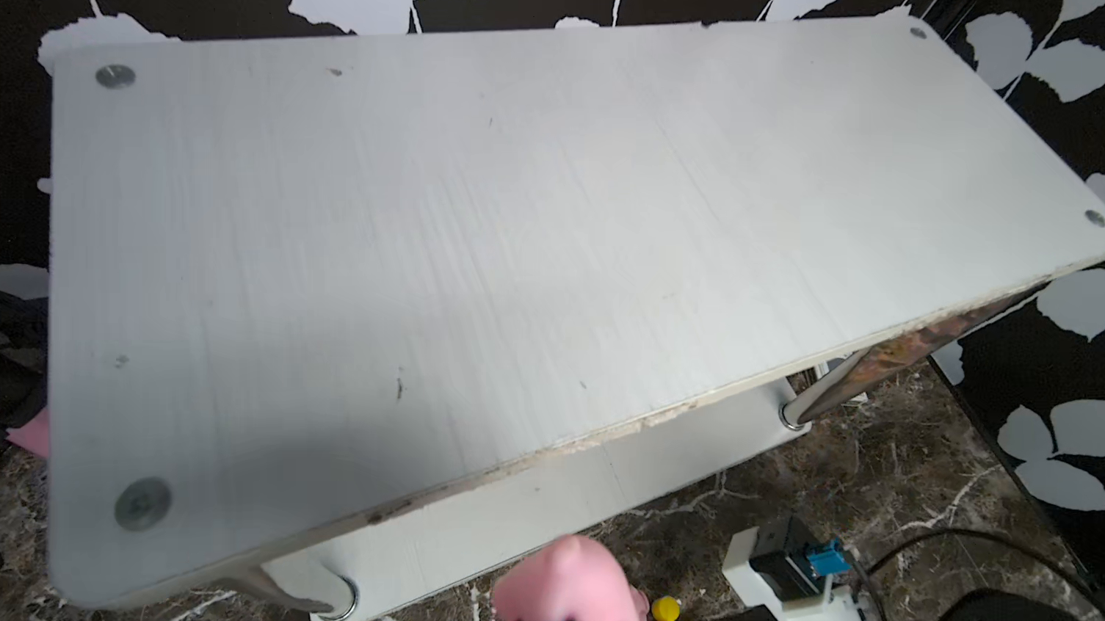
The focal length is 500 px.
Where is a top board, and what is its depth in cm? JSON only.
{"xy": [411, 260], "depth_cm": 17.6}
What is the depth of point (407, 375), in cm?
15.6
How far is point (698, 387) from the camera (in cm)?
17.7
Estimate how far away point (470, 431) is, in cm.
15.2
